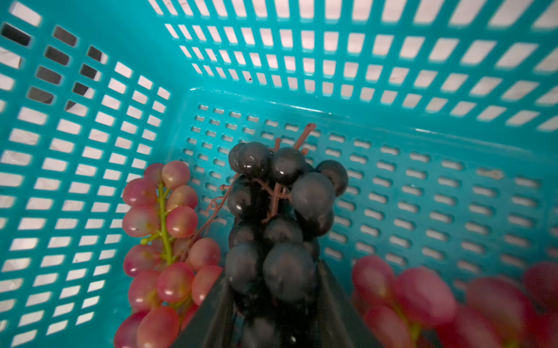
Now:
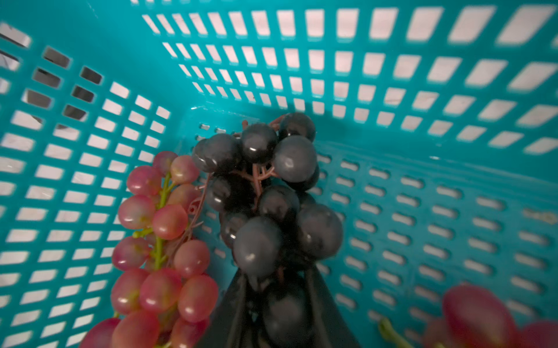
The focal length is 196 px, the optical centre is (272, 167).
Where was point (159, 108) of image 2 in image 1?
[160, 88]
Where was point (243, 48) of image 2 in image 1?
[242, 29]
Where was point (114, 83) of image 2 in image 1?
[118, 63]
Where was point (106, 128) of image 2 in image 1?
[112, 105]
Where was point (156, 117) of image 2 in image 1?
[157, 98]
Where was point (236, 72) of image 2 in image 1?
[235, 53]
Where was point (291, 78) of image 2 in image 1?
[287, 58]
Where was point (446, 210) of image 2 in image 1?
[417, 172]
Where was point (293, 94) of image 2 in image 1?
[287, 73]
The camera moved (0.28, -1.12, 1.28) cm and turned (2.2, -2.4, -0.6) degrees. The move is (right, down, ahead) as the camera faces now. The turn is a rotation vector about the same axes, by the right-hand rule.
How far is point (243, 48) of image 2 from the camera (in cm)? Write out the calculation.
Match in image 1: (242, 29)
Lens distortion: small, but non-square pixels can throw off triangulation
Depth by eye ≈ 9.0 cm
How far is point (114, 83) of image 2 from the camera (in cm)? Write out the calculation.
Match in image 1: (118, 63)
Lens distortion: small, but non-square pixels can throw off triangulation
Depth by eye ≈ 12.0 cm
